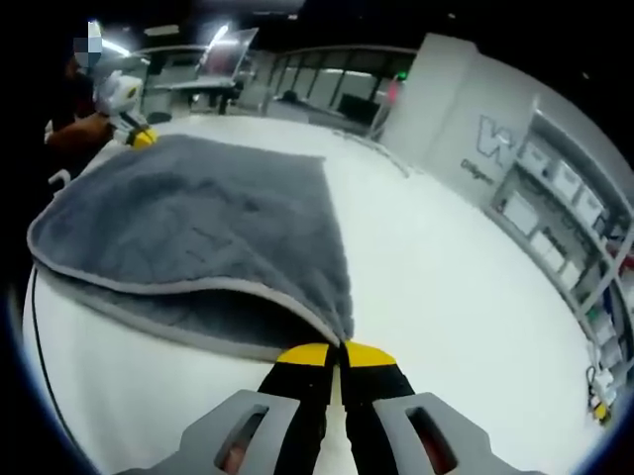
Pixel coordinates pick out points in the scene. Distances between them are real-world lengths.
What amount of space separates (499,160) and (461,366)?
2.64 metres

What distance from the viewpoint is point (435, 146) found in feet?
7.55

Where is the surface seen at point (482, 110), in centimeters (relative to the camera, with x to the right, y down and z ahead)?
(187.6, -166.6, 165.2)

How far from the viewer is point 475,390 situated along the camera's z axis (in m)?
0.12

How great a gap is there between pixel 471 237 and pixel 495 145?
235.5cm

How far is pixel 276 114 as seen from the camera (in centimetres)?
231.8

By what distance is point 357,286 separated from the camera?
17.7 cm

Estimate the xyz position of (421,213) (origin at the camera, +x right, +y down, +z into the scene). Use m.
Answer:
(0.182, -0.065, 0.388)

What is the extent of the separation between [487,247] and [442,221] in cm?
15.2

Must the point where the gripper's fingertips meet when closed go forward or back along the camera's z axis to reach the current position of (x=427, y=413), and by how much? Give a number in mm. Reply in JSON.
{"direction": "back", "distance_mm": 82}

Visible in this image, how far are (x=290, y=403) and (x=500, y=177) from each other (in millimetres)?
2403

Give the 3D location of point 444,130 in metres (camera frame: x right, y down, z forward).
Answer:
(1.482, -1.504, 2.135)

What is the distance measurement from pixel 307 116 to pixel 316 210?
2314mm

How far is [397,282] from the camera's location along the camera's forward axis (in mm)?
199

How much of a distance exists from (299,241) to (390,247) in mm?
121

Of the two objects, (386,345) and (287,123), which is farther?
(287,123)

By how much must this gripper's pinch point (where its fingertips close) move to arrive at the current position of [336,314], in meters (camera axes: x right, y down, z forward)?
(-0.007, -0.011, 0.003)

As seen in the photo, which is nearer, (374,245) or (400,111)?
(374,245)

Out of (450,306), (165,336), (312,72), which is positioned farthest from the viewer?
(312,72)

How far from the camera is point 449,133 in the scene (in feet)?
6.88

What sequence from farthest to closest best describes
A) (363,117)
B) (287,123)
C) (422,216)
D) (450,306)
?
(363,117) → (287,123) → (422,216) → (450,306)

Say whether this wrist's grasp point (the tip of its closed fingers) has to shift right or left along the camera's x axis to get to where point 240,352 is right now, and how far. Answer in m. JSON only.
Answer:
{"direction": "left", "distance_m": 0.063}

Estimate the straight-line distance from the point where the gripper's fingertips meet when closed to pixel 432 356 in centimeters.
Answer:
8.1

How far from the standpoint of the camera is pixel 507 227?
1533 millimetres

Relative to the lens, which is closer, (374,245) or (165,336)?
(165,336)

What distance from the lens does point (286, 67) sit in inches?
146.08

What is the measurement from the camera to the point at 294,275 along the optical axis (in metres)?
0.14
